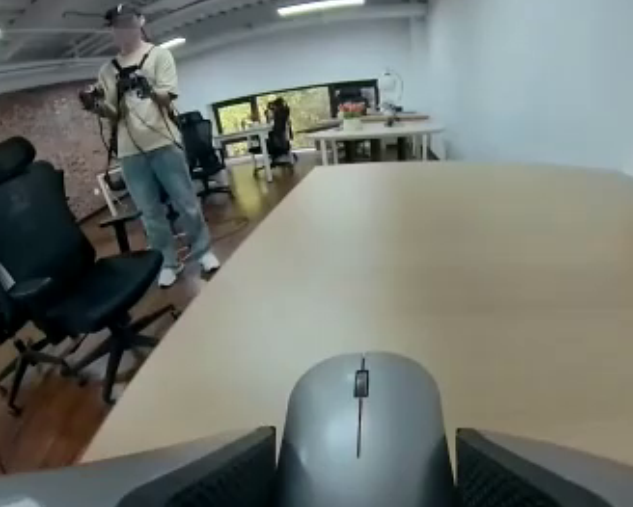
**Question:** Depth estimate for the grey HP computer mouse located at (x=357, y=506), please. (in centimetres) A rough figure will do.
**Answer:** It's about 6 centimetres away.

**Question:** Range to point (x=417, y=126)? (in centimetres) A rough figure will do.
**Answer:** 193 centimetres, roughly.

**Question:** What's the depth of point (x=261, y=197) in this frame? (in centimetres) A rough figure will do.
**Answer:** 378 centimetres from the camera.

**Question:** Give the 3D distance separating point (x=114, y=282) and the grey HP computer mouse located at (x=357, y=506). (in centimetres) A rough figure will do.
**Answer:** 144 centimetres

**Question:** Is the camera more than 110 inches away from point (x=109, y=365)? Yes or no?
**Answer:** no

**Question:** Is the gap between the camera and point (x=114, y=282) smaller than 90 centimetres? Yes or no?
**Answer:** no

